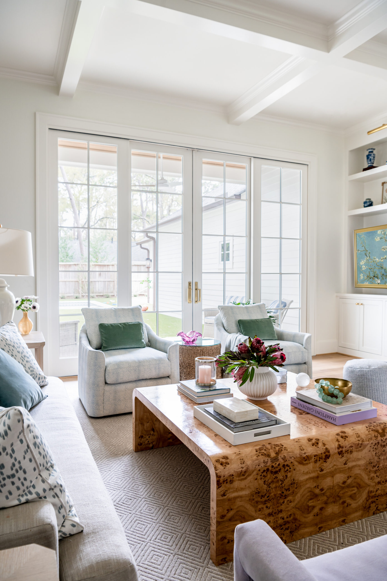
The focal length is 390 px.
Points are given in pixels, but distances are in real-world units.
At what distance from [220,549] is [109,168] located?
3.66m

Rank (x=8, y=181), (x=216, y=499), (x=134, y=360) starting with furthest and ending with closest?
(x=8, y=181) → (x=134, y=360) → (x=216, y=499)

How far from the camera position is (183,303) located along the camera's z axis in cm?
448

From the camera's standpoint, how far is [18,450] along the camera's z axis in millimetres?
847

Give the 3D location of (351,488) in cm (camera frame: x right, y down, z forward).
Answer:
(65, 82, 160)

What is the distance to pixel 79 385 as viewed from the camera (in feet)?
10.4

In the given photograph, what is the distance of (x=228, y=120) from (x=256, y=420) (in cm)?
390

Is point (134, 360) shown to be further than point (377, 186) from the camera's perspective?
No

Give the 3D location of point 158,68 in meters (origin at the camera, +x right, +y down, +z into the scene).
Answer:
(-0.32, -2.06, 3.59)

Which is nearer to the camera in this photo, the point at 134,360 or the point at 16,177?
the point at 134,360

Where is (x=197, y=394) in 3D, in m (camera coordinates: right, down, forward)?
(0.02, 0.54, 2.01)

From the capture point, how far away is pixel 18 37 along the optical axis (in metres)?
3.08

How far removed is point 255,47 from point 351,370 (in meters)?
2.70

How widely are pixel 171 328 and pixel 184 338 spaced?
38.2 inches

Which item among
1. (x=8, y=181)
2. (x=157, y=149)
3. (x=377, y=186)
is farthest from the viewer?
(x=377, y=186)

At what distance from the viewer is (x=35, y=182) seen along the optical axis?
3732mm

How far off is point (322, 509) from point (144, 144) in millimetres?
3803

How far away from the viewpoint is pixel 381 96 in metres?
4.22

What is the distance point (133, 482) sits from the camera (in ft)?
6.36

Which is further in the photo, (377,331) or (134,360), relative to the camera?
(377,331)

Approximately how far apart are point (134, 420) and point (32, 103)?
317cm

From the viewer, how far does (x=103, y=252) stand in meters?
4.11

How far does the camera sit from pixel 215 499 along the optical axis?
135 cm
